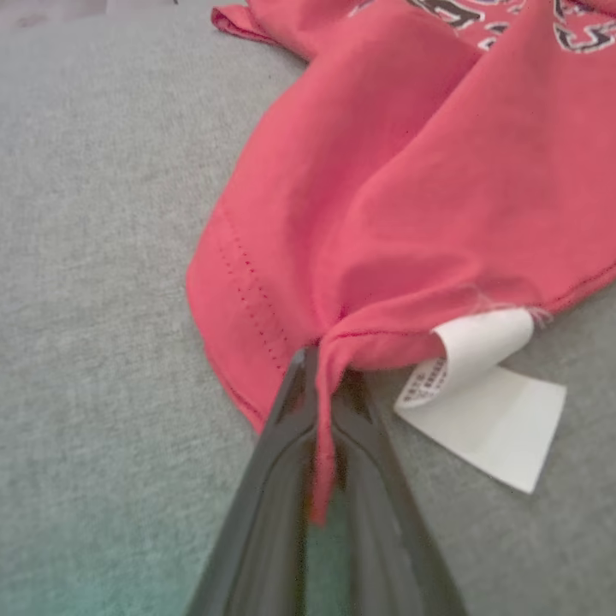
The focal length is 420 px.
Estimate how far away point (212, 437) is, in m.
0.092
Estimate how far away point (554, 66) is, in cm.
17.3
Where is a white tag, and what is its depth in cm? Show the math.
Position in the image: (483, 409)
Opposite edges: (459, 455), (532, 319)
Apparent size = sqrt((532 - 459)^2 + (455 - 319)^2) = 154 px
Actual size ≈ 3.7 cm
Distance = focal length * actual size / apparent size = 420 * 3.7 / 154 = 10.1 cm
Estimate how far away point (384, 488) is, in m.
0.067
